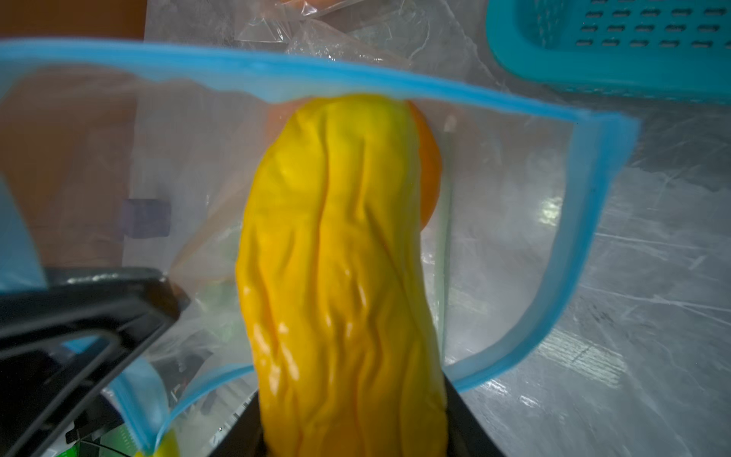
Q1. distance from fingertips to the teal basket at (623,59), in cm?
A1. 16.1 cm

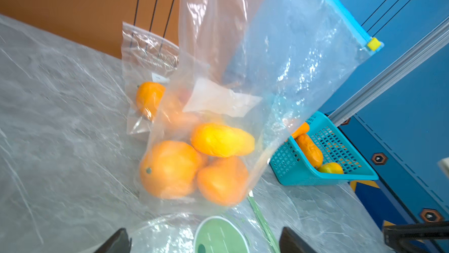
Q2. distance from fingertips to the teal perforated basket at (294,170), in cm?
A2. 36.4 cm

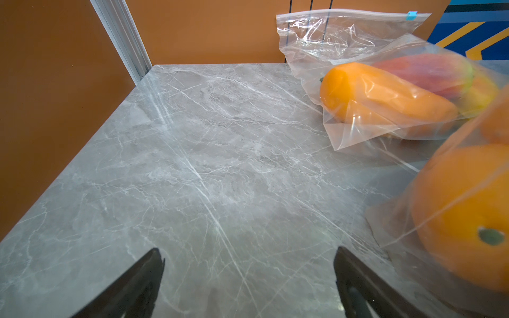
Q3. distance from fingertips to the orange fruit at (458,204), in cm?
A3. 11.4 cm

